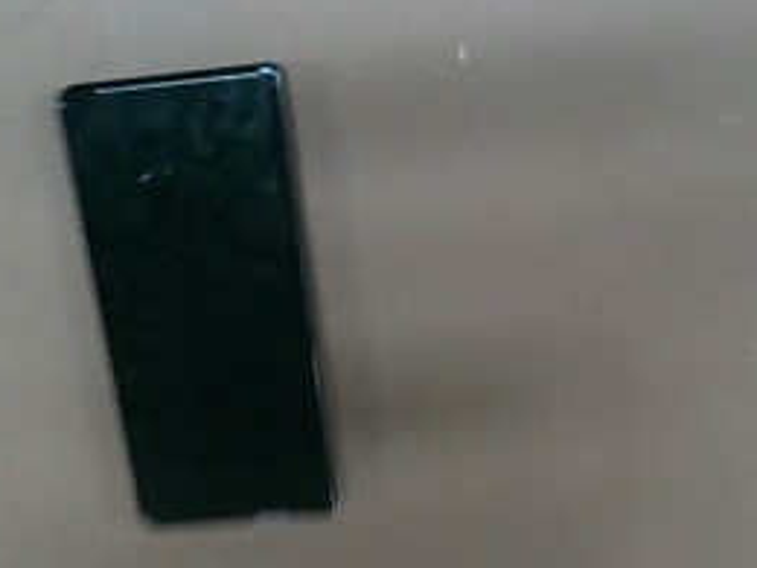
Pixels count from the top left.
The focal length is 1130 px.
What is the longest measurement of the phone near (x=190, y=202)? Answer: A ruler laid along the phone near (x=190, y=202) would read about 156 mm.
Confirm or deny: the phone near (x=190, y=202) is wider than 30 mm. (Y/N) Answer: Y.
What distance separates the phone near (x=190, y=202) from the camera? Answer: The z-distance from the camera to the phone near (x=190, y=202) is 366 mm.
